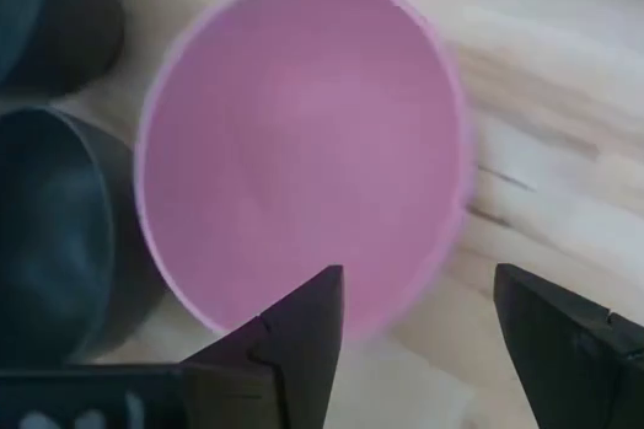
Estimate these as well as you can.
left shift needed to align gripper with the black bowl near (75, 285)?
Yes.

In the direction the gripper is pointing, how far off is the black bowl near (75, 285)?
0.124 meters.

